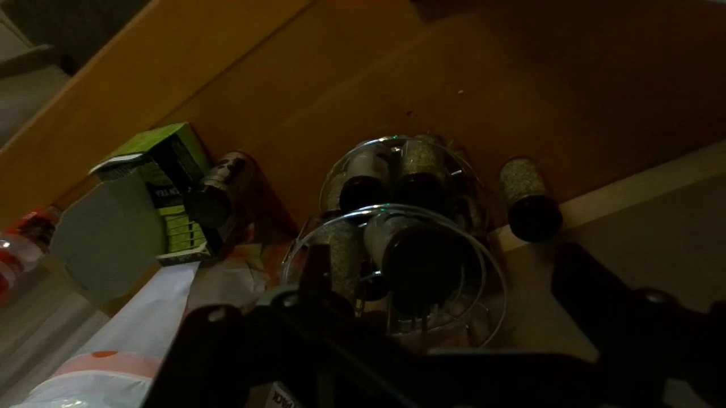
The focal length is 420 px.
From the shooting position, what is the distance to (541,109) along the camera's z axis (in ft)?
1.324

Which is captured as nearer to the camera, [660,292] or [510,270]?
[660,292]

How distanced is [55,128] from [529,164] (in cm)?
54.4

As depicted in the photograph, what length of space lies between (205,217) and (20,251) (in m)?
0.272

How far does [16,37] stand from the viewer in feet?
4.322

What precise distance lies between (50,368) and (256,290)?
0.719m

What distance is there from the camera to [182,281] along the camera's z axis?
20.35 inches

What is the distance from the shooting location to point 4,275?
477 millimetres

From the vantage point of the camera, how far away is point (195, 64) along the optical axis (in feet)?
1.402

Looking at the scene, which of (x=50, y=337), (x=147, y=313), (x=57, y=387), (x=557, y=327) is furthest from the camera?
(x=50, y=337)

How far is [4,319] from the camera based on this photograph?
1.051m

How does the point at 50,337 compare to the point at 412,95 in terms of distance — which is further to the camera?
the point at 50,337

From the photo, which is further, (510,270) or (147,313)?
(147,313)

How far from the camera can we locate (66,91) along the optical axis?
47.1 centimetres

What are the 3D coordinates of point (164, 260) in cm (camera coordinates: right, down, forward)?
(-22.3, 6.0, 46.2)

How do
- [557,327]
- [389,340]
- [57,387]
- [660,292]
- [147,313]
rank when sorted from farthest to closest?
[147,313], [57,387], [557,327], [660,292], [389,340]

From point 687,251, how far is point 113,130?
591mm

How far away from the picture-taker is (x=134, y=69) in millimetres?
441

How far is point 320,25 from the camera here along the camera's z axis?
389 millimetres

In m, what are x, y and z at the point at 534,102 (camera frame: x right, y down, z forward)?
(0.162, -0.101, 0.401)

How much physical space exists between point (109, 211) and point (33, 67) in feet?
4.148

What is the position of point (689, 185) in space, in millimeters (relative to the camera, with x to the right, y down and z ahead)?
(297, -20, 383)

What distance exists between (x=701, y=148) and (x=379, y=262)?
36.0cm
